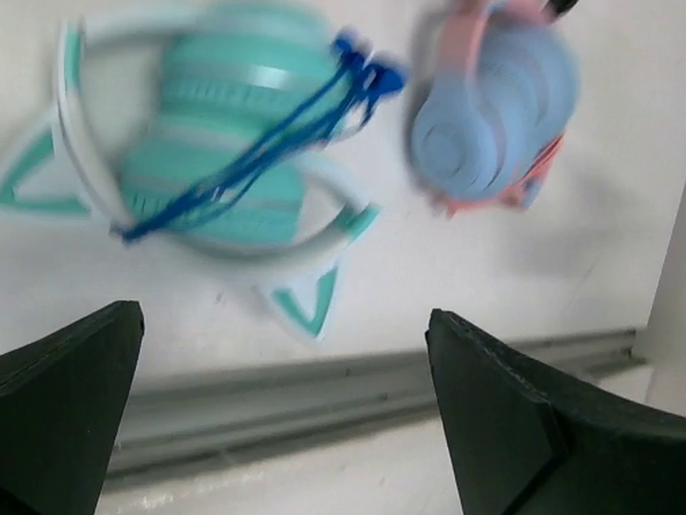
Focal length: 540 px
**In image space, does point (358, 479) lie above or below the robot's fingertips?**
below

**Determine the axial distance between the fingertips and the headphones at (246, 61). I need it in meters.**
0.118

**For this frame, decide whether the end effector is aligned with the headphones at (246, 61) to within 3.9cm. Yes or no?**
yes

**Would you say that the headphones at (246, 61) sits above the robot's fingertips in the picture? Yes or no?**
yes

